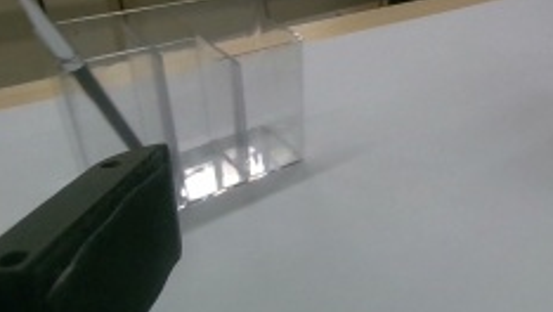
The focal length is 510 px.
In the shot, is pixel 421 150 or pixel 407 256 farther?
pixel 421 150

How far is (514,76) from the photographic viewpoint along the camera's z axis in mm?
434

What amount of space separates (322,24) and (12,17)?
104.2 cm

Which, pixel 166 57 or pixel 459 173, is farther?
pixel 459 173

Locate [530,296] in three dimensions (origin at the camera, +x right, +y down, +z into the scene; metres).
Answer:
(0.124, 0.069, 0.237)

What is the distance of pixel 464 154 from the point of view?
339 mm

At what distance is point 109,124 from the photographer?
0.263 m

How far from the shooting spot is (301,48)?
0.300 meters

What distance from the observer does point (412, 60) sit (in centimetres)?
47.3

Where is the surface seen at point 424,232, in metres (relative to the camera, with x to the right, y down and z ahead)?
(0.083, 0.043, 0.280)

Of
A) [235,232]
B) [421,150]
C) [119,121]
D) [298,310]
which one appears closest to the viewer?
[298,310]

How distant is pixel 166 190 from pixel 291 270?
0.184m

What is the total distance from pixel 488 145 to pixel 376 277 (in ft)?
0.494

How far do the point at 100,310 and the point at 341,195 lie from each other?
0.816ft

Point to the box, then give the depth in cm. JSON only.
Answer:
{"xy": [204, 88], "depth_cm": 27.8}

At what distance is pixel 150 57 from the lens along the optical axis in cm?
25.6

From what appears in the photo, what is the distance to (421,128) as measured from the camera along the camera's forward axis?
370mm

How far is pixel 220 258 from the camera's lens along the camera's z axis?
0.277 m
